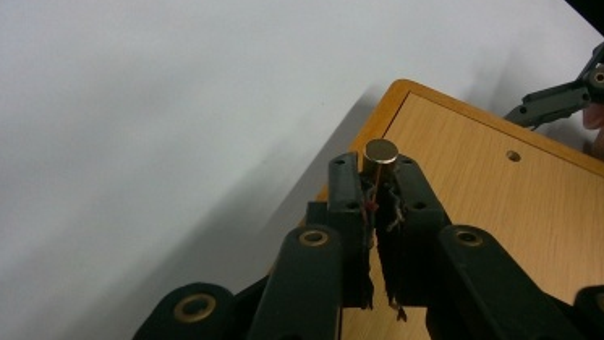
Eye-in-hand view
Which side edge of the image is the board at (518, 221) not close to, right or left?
Left.
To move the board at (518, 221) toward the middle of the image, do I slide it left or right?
Left.
